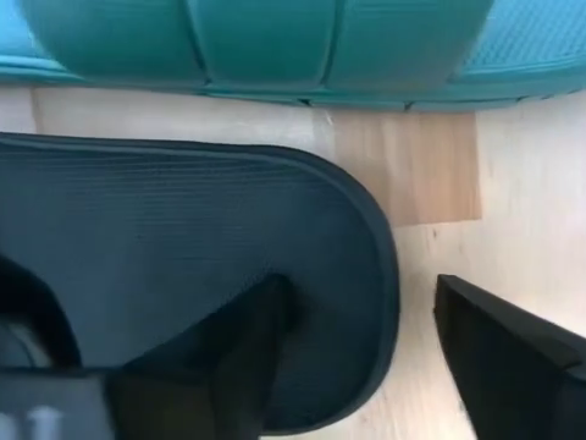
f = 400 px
[request] In terms of distance from the camera, by what margin does the surface at (x=330, y=291) exceed the surface at (x=462, y=335)? Report lengths in centimeters. Format: JSON
[reply] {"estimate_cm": 2.1}
[request] Less than 15 cm between the lens and the surface at (x=397, y=76)? Format: JSON
[reply] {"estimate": true}
[request] For this image, determine the depth of the surface at (x=184, y=348). Report lengths in centimeters. Format: JSON
[reply] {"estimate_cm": 6.5}
